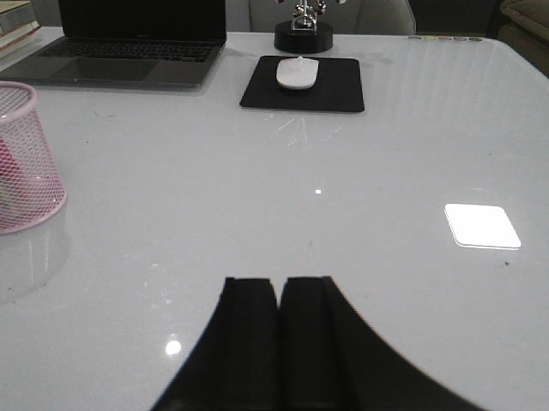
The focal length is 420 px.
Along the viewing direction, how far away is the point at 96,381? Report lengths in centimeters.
25.0
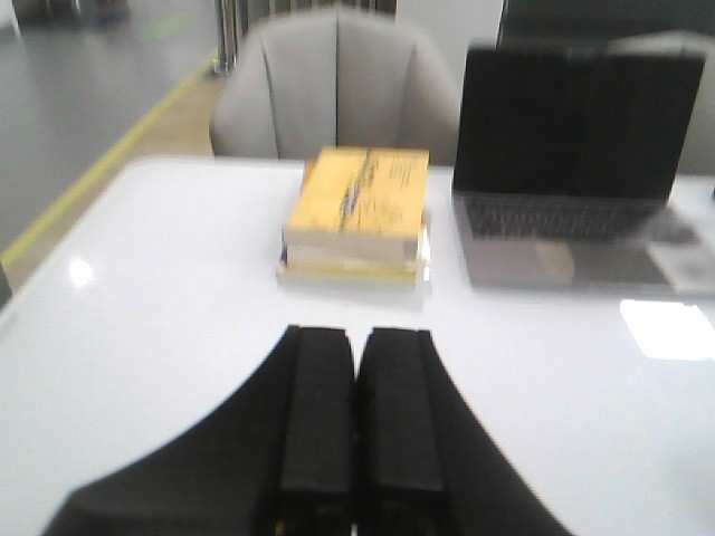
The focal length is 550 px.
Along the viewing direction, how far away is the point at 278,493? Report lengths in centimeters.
7.1
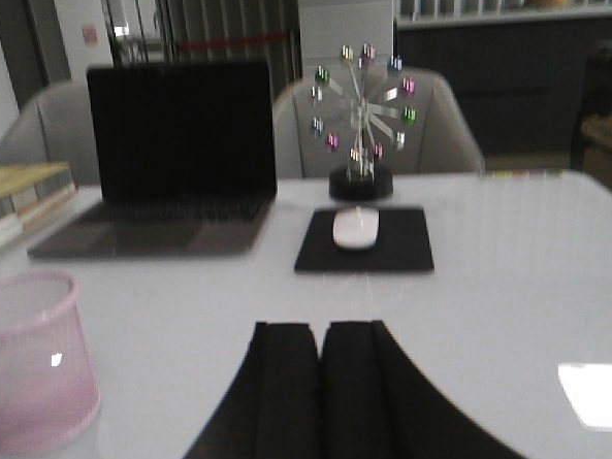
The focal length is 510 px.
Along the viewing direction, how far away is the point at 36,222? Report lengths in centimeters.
78.3
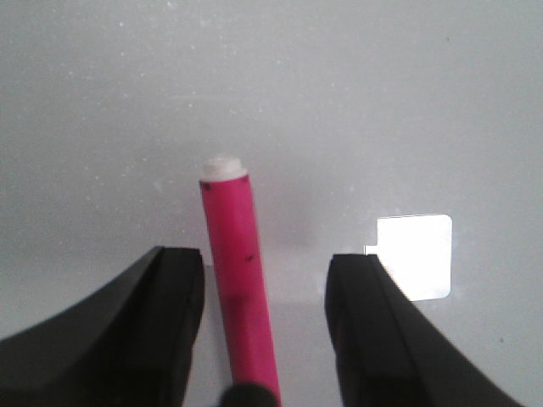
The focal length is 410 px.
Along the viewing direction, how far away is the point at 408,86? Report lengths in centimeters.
13.9
